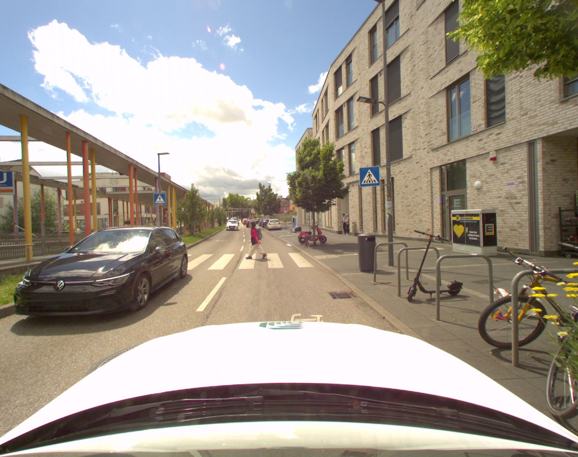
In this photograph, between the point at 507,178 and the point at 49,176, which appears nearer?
the point at 507,178

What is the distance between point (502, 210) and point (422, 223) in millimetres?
4367

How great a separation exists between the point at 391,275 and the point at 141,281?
5.67 m

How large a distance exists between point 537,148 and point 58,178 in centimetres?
3386

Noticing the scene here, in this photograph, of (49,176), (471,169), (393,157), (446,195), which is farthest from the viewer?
(49,176)

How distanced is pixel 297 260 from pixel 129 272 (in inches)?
265

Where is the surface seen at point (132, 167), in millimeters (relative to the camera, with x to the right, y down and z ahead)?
(-12750, -4904, 21181)

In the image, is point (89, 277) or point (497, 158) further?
point (497, 158)

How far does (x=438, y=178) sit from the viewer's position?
13.0 metres

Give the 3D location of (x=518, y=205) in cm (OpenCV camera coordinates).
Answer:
(766, -77, 935)

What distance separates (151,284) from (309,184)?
9598 mm

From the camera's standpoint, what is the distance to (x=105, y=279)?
4171 mm

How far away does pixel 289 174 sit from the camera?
1551 centimetres

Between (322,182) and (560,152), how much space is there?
28.4ft

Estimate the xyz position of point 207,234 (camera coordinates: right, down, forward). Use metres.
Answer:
(-7.63, 0.55, 24.55)

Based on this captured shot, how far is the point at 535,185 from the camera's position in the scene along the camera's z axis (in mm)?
8806

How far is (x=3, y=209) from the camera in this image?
40.6m

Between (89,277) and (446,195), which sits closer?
(89,277)

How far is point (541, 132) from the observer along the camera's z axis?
27.7 ft

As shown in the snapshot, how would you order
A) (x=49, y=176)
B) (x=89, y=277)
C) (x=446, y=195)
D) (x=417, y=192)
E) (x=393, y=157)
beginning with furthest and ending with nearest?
1. (x=49, y=176)
2. (x=393, y=157)
3. (x=417, y=192)
4. (x=446, y=195)
5. (x=89, y=277)

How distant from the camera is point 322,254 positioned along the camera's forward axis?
1188 cm

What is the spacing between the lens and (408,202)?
1515 cm

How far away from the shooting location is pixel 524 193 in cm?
916
